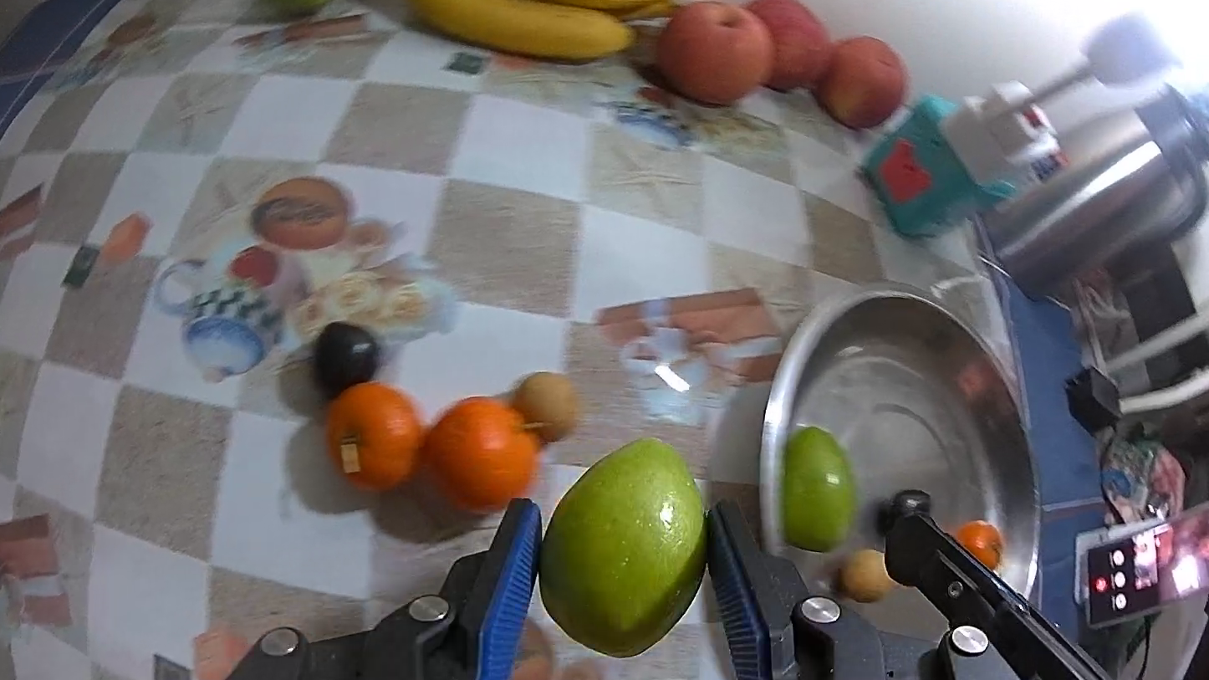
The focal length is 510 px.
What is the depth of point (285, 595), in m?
0.15
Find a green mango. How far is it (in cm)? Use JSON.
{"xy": [622, 545], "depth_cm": 10.4}
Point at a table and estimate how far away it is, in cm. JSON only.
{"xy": [526, 223], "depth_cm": 22.4}
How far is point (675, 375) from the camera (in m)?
0.23
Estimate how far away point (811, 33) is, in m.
0.29
